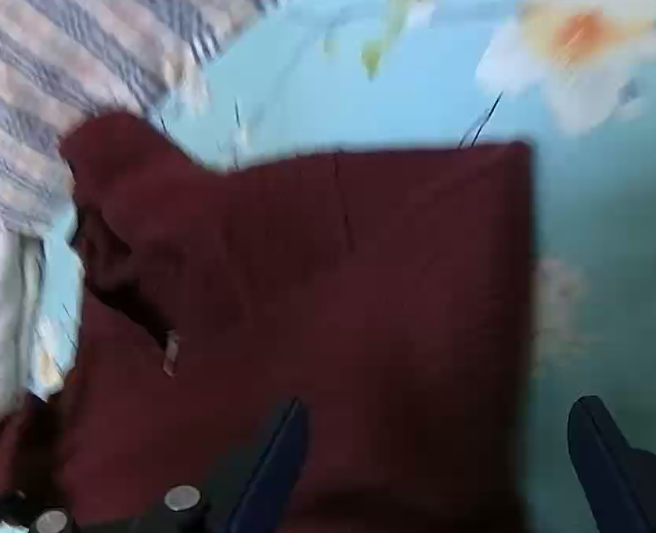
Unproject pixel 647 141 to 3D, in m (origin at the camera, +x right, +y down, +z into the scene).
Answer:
(0.111, -0.047, 0.139)

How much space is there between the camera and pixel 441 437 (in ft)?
0.499

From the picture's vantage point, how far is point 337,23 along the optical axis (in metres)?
0.296

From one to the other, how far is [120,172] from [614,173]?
0.381 meters

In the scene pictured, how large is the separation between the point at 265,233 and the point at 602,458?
0.644ft

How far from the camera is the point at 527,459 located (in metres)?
0.139

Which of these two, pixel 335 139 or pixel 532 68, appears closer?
pixel 532 68

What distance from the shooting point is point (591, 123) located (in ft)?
0.522

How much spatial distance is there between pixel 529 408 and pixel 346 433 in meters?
0.066

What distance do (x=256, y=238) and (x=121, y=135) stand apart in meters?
0.246

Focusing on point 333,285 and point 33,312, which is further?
point 33,312

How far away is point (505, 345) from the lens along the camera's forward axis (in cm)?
15.4

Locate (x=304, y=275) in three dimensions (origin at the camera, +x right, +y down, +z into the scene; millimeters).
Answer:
(-11, 4, 222)

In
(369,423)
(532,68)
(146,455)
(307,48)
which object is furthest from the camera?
(307,48)

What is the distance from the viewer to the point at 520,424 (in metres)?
0.144

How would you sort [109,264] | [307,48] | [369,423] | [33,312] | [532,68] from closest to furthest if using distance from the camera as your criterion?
[369,423], [532,68], [307,48], [109,264], [33,312]

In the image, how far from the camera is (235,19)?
1.145 ft

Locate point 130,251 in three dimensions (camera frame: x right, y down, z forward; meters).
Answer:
(-0.155, -0.012, 0.353)

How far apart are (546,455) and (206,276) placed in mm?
200

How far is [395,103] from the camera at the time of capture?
0.246 metres

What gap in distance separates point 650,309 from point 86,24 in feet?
1.489

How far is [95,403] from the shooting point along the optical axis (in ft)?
1.130

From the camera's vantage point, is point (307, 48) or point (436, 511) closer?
point (436, 511)
